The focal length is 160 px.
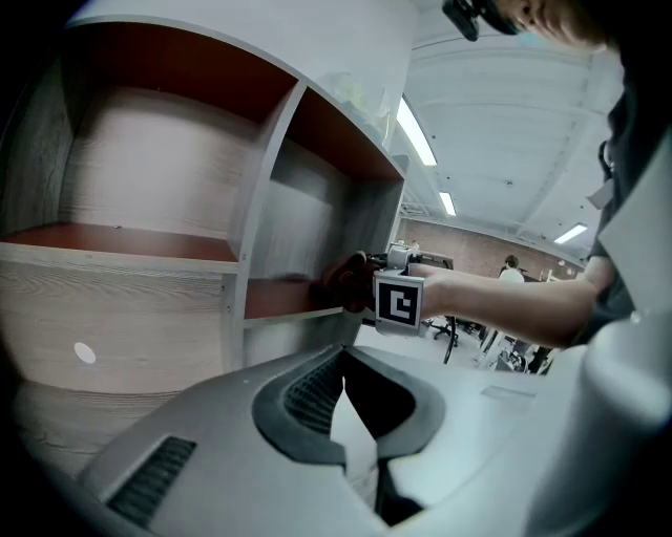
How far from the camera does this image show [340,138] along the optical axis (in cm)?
21.2

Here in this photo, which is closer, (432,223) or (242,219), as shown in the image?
(242,219)

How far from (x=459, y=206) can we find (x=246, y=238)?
16.056 feet

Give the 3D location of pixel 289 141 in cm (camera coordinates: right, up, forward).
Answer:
(-9.0, 23.2, 23.8)

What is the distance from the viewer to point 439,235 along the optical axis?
424.1 centimetres

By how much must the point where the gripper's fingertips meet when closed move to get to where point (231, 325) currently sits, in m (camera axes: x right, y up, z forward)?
(-0.134, -0.015, 0.050)

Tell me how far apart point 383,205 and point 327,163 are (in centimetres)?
15.3

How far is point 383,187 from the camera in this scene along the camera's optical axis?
0.32 m

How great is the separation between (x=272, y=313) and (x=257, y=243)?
0.457ft

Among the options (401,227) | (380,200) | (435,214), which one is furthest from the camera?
(401,227)

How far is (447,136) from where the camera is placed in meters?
1.62

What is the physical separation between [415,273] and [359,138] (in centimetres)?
21.5

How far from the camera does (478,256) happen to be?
3481 mm

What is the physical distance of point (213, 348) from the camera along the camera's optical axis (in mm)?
251

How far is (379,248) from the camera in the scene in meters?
0.33

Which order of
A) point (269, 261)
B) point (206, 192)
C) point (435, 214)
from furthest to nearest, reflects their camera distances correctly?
point (435, 214), point (269, 261), point (206, 192)

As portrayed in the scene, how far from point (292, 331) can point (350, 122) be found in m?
0.45

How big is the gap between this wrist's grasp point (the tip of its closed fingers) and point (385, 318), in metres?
0.07

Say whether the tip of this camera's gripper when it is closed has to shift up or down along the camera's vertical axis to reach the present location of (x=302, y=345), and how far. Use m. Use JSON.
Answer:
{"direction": "down", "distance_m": 0.179}

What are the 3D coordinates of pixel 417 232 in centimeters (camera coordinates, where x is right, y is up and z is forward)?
(250.0, 112.2, 468.2)

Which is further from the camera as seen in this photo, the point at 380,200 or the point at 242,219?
the point at 380,200

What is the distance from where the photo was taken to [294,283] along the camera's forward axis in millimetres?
319

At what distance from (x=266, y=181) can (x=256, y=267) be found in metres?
0.19

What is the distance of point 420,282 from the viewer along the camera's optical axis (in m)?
0.14

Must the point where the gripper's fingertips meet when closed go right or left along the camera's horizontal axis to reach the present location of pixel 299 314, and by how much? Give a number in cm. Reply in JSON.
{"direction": "left", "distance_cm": 6.2}

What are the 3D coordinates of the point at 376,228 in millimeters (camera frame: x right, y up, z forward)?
(82, 86, 335)

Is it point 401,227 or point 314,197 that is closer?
point 314,197
